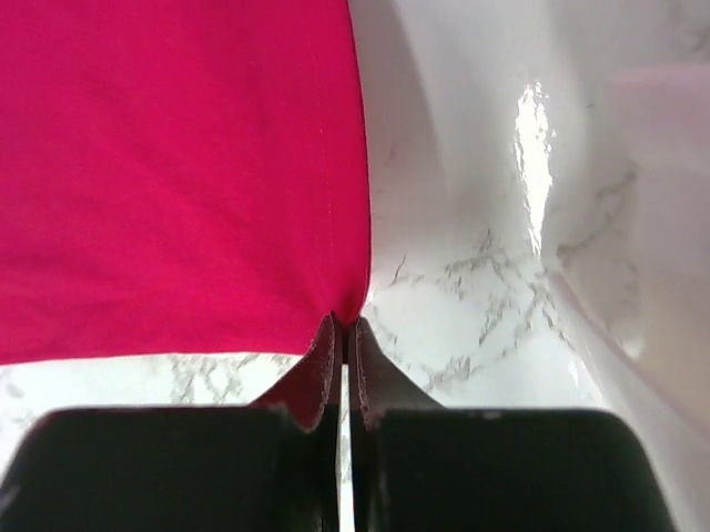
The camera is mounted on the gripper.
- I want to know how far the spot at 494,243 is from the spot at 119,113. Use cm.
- 16.1 cm.
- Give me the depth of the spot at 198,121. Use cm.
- 17.1 cm.
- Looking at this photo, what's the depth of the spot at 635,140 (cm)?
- 14.0 cm.
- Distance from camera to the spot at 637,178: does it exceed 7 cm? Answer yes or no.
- Yes.
